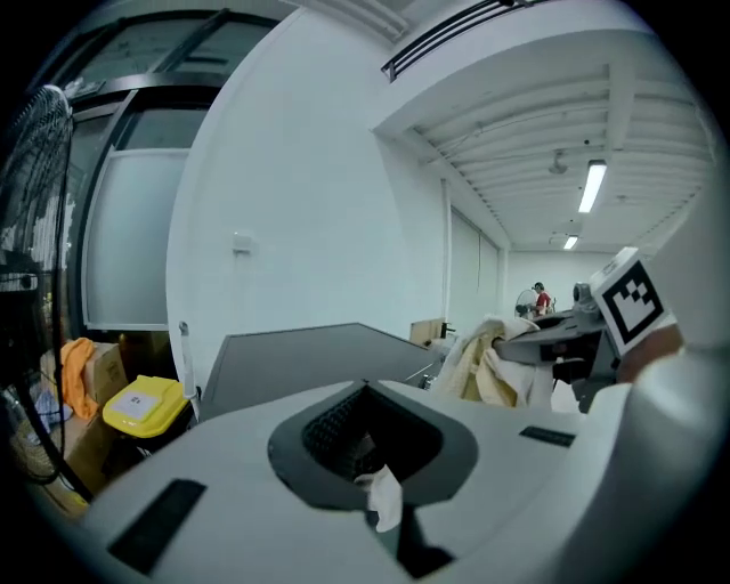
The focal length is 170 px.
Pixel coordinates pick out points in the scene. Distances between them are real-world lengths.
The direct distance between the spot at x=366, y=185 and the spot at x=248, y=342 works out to 48.7 in.
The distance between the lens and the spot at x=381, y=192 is 48.6 in.
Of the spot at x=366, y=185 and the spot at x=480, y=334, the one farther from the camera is the spot at x=366, y=185.
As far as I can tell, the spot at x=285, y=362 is 15.8 in from the camera.
